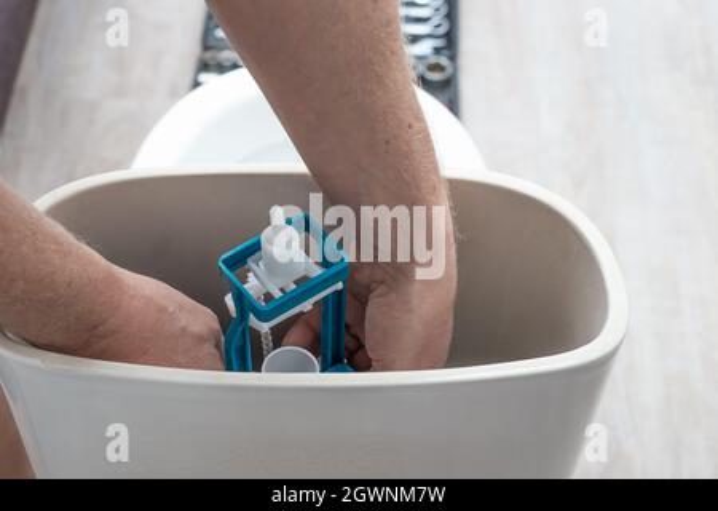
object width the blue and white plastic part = 7.8 centimetres
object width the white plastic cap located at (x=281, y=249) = 2.6 centimetres
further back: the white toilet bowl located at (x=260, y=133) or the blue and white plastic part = The white toilet bowl
